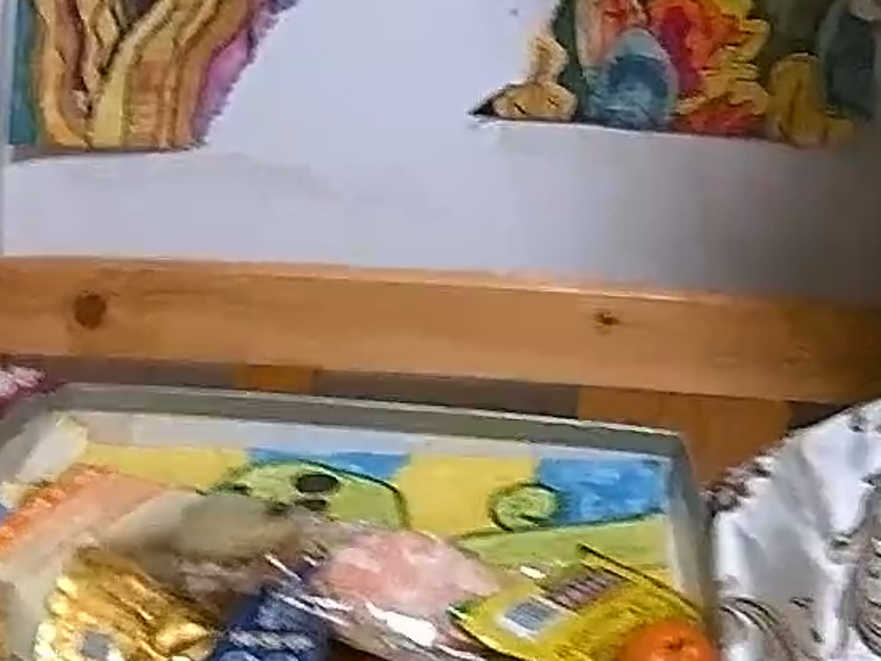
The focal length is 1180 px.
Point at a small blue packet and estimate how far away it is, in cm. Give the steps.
Pixel: (271, 644)
Opposite edges: (218, 634), (330, 642)
Apparent size = √((330 − 218)² + (642 − 634)²) = 112 px
Real size ≈ 4.0 cm
Distance from the camera = focal length × real size ÷ apparent size = 1180 × 4.0 ÷ 112 = 42.1 cm
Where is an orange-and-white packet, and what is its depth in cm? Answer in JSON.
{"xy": [40, 548], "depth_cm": 44.2}
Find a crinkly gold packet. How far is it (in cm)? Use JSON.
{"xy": [120, 628], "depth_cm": 42.4}
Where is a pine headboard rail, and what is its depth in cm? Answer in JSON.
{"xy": [375, 309], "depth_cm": 62.3}
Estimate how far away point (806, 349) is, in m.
0.604
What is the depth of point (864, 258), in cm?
65.2
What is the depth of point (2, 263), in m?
0.636
